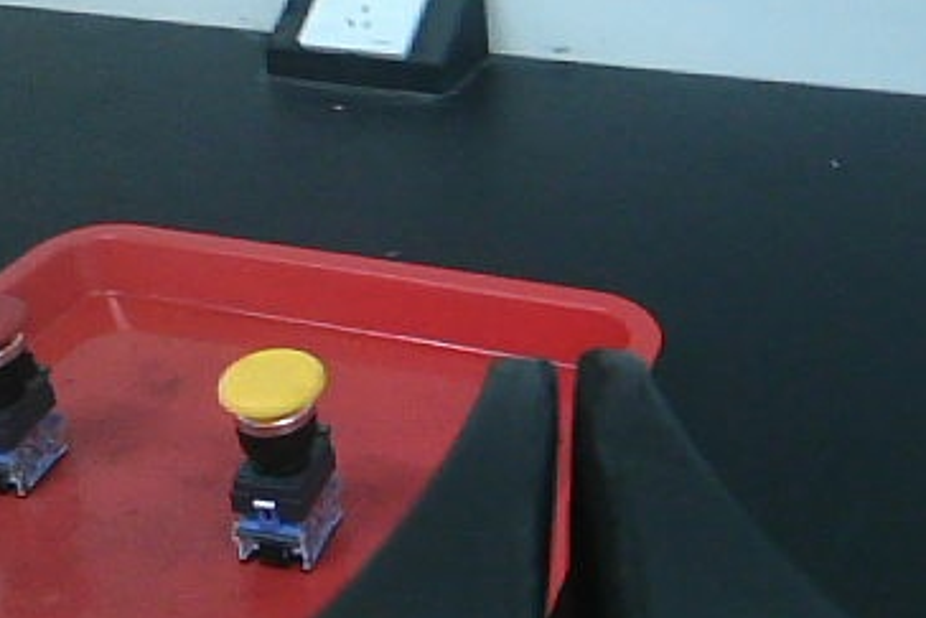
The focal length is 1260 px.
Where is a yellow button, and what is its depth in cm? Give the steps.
Pixel: (268, 385)
Endpoints: (220, 385), (324, 385)
Apparent size = 324 − 220 = 104 px
True size ≈ 3.8 cm
Depth = focal length × true size ÷ apparent size = 1260 × 3.8 ÷ 104 = 46.0 cm
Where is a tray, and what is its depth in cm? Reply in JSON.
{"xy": [103, 581], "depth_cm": 47.4}
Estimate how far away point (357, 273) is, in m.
0.620
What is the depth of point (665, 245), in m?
0.702
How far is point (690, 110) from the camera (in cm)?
87.2
